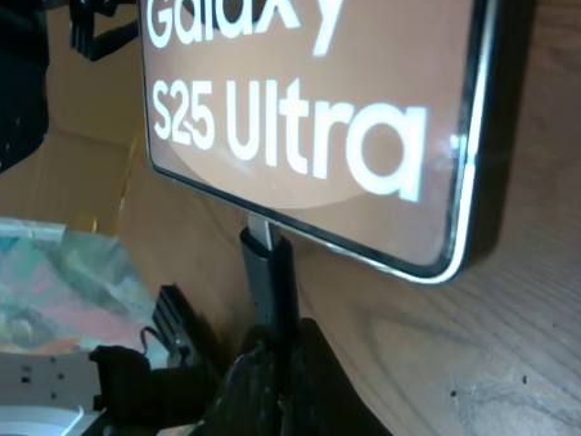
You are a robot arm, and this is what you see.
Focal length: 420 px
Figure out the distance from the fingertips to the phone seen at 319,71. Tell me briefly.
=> The Euclidean distance from the gripper fingertips to the phone seen at 319,71 is 0.068 m.
